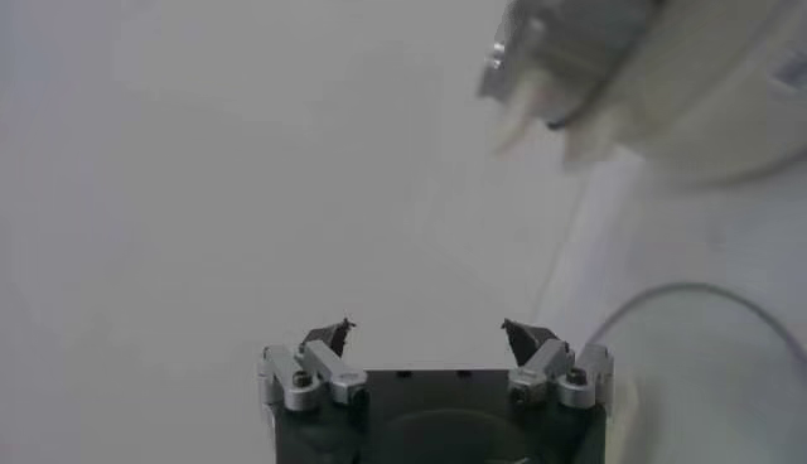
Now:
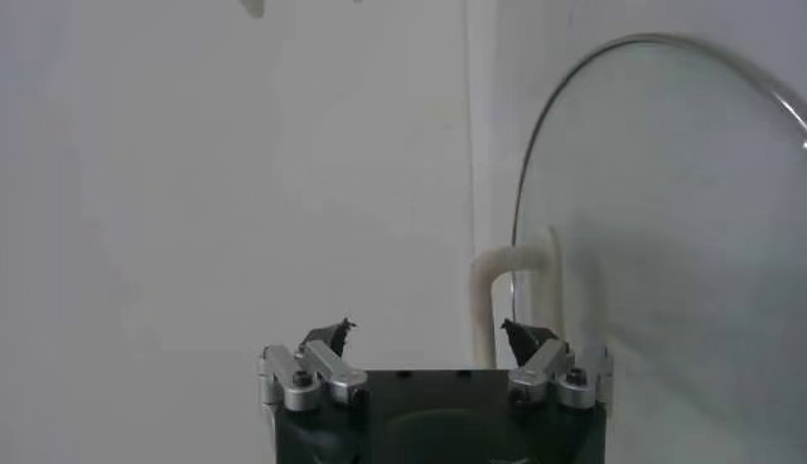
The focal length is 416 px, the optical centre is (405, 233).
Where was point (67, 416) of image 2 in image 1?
[154, 336]
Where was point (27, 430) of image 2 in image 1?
[121, 333]
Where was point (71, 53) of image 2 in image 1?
[300, 78]
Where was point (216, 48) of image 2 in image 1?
[401, 116]
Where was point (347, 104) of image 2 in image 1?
[477, 195]
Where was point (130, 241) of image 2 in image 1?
[270, 226]
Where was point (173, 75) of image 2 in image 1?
[362, 121]
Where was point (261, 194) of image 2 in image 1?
[382, 234]
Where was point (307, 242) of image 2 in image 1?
[398, 285]
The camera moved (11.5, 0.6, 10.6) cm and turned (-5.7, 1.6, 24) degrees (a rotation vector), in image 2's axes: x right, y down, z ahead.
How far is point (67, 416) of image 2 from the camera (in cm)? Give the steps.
In image 1: (154, 336)
Lens distortion: small
Corrected for the turn = (154, 336) rotated by (5.7, -1.6, -24) degrees = (201, 389)
Parallax in x = 201 - 67 = 134 px
Pixels from centre = 201 - 405 = -204 px
Depth = (focal length × move right - pixels from centre × move ahead) / parallax = (416 × 11.5 - (-204) × 10.6) / 134 = (4784 - (-2162.4)) / 134 = 6946.4 / 134 = 51.8 cm
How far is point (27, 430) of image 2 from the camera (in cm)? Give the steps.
In image 1: (121, 333)
Lens distortion: small
Corrected for the turn = (121, 333) rotated by (5.7, -1.6, -24) degrees = (170, 399)
Parallax in x = 170 - 27 = 143 px
Pixels from centre = 170 - 405 = -235 px
Depth = (focal length × move right - pixels from centre × move ahead) / parallax = (416 × 11.5 - (-235) × 10.6) / 143 = (4784 - (-2491)) / 143 = 7275 / 143 = 50.9 cm
